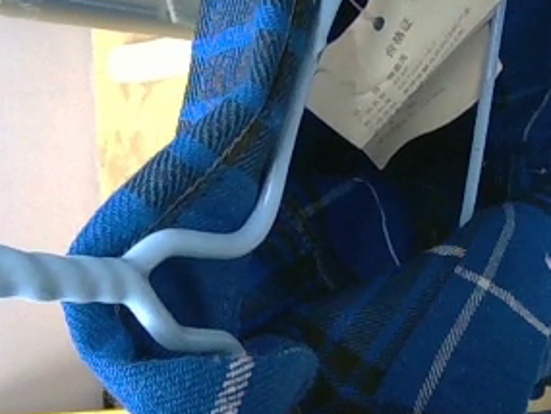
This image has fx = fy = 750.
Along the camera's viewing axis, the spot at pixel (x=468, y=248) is 198 millimetres out.
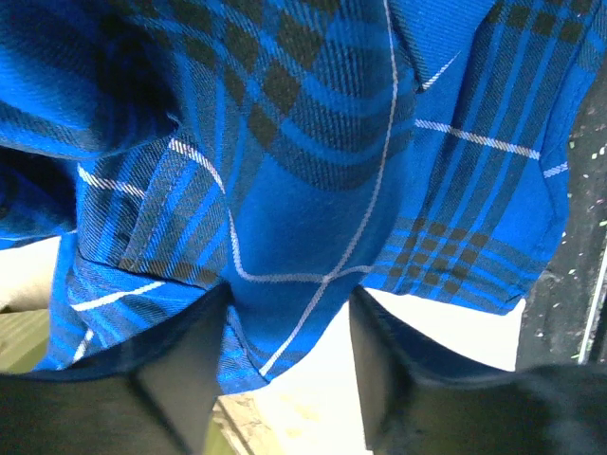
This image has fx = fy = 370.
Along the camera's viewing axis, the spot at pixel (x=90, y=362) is 74 millimetres out.
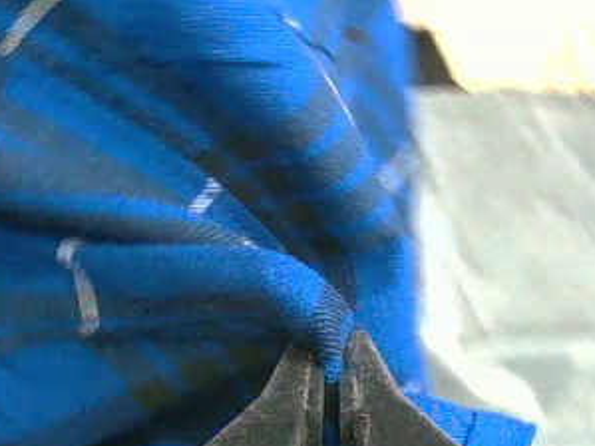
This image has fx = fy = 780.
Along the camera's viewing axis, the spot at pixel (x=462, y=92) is 355 millimetres out.
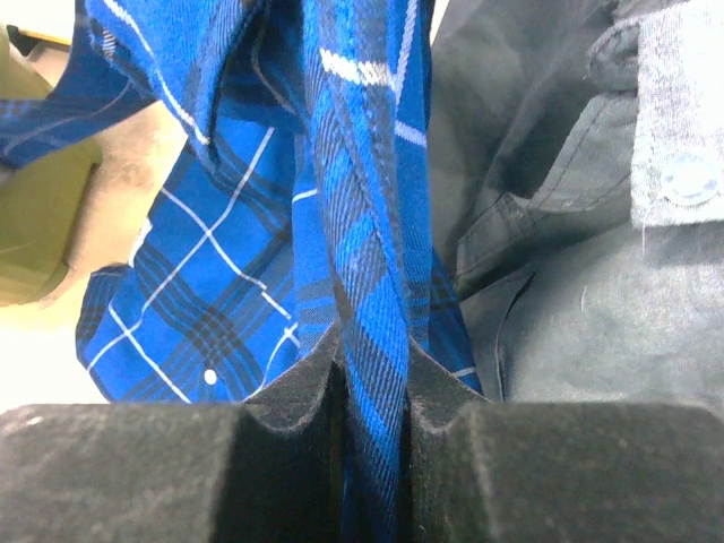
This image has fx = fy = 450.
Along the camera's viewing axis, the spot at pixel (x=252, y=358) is 357 millimetres out.
